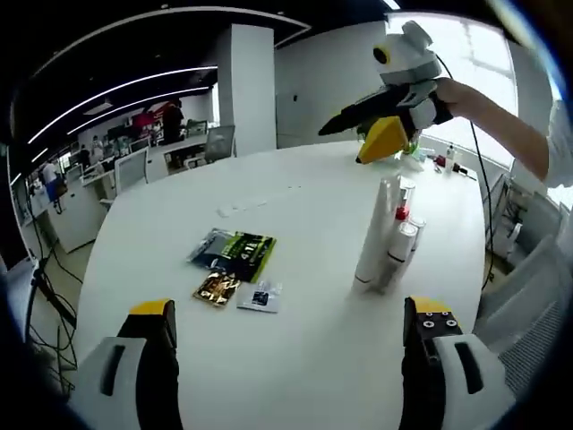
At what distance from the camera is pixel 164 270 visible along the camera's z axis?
30.3 cm

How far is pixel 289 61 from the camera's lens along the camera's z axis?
9.216ft

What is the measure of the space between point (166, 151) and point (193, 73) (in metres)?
3.57

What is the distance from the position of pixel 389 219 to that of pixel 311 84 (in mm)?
3382

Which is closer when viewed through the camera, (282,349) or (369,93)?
(282,349)

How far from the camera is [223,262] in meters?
0.33

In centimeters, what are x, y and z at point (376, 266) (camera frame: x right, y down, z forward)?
(11.7, 7.0, 23.2)

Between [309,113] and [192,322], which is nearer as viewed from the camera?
[192,322]

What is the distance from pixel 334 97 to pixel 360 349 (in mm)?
3115

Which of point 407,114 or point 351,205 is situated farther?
point 351,205

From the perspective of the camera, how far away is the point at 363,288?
25.6cm

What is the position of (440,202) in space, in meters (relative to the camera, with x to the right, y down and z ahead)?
(0.534, -0.044, 0.522)

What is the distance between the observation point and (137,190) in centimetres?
70.0

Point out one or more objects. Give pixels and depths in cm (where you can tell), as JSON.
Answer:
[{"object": "tall white tube", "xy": [373, 235], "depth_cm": 20.5}, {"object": "pump bottle", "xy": [400, 213], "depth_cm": 22.4}, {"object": "short white bottle", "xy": [399, 254], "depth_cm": 21.0}, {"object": "white table", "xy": [295, 193], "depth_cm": 58.0}, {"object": "small clear sachet", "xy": [260, 297]}, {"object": "gold packet", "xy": [215, 288], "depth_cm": 27.7}]

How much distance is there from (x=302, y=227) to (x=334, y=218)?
0.09 metres

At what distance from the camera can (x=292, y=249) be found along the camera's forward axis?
0.36 m

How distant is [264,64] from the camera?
7.479ft

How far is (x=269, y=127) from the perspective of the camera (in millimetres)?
2868
